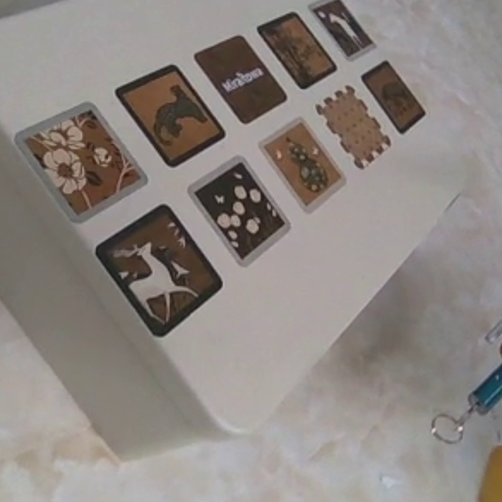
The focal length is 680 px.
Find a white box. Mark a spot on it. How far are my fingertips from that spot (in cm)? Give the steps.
Where the fingertips would meet: at (184, 477), depth ≈ 9.4 cm
White box: at (168, 364), depth ≈ 23.3 cm
Ahead = object depth - fingertip depth = 23.3 - 9.4 = 13.9 cm
Right of the fingertips ≈ -0.4 cm
Down from the fingertips ≈ 1.1 cm
Total distance = sqrt(ahead^2 + right^2 + down^2) = sqrt(13.9^2 + (-0.4)^2 + 1.1^2) = 13.9 cm
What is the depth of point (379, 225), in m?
0.322
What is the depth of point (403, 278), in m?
0.454
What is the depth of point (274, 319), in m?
0.264
